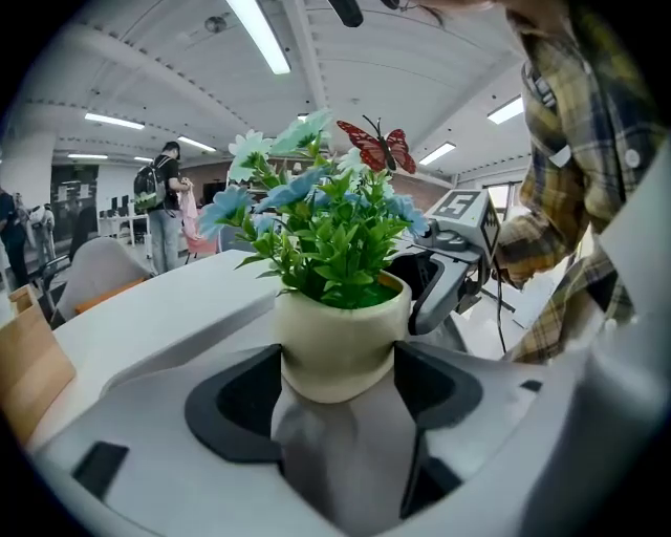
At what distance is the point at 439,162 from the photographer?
3.37 m

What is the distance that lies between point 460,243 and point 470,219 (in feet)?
0.10

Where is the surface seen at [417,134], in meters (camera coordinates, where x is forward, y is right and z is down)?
(2.498, 1.665, -2.787)

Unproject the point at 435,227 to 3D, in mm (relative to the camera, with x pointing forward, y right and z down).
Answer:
(187, 130, -55)

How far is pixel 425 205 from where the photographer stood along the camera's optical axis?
452.0 centimetres

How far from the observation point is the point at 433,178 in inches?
160.96

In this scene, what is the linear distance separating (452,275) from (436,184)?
5.89 metres

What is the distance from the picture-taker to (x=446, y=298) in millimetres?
122

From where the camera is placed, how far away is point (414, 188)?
4.38 metres

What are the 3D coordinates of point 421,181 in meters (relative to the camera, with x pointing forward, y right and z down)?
(4.319, 2.677, -2.753)

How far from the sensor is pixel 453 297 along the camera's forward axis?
12.7cm

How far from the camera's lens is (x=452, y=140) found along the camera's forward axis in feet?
7.42

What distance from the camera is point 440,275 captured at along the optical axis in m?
0.14

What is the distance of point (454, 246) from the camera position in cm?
16.1
